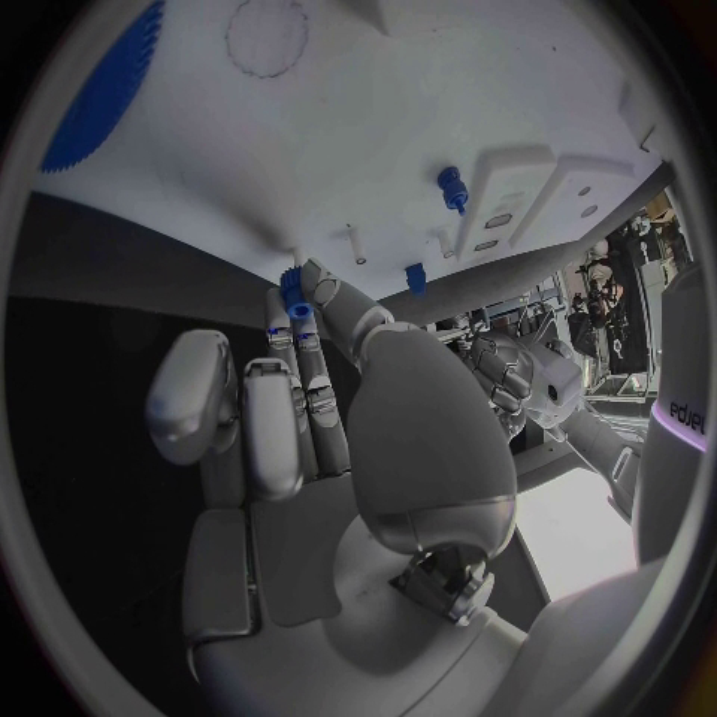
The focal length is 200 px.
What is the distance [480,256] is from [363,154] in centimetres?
17.3

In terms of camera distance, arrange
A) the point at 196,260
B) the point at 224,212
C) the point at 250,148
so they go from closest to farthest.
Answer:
the point at 250,148 → the point at 224,212 → the point at 196,260

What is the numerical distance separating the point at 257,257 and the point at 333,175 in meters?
0.071

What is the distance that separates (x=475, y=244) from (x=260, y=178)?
17.3cm

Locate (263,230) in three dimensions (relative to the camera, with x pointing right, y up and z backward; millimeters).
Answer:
(-52, 59, -101)

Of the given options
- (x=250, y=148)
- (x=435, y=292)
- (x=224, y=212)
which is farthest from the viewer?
(x=435, y=292)

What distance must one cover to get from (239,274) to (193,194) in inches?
3.38

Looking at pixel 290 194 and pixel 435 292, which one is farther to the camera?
pixel 435 292

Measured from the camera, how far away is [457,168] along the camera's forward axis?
0.083 meters

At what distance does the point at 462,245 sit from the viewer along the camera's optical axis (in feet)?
0.506

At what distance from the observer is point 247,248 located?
0.110 metres

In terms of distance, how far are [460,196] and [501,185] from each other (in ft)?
0.113

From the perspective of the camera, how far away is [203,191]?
6.3 centimetres

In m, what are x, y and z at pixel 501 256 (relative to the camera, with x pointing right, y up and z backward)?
(0.184, 0.101, -0.197)

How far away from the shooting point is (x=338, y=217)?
108mm

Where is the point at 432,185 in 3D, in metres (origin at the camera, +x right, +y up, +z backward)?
(0.046, 0.080, -0.095)

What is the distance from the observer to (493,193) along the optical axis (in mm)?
91

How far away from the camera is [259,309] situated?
0.218 metres

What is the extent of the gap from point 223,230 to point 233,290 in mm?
82

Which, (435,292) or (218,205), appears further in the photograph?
(435,292)

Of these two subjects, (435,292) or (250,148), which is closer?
(250,148)

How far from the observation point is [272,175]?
71mm

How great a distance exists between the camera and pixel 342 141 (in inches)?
2.54
